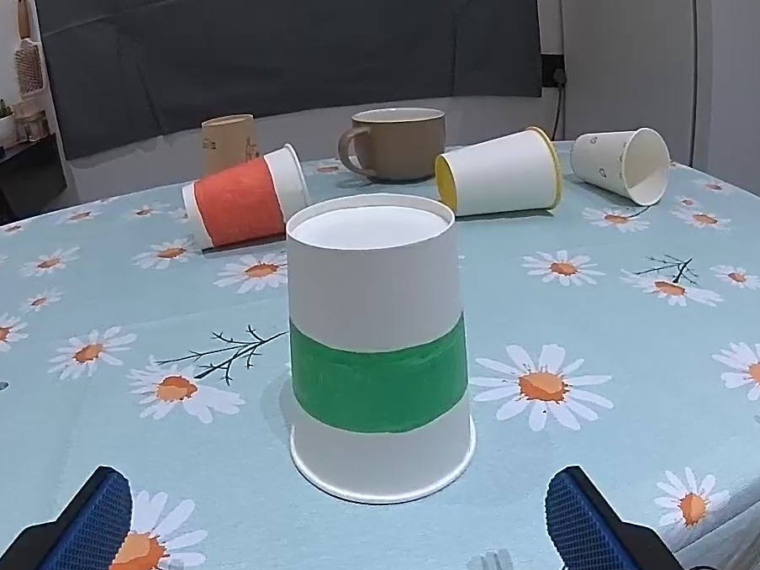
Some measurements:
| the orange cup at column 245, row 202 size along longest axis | 3.5 in. |
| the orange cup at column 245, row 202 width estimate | 2.4 in. |
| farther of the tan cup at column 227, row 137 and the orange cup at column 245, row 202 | The tan cup. |
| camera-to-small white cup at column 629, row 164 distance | 16.3 in. |
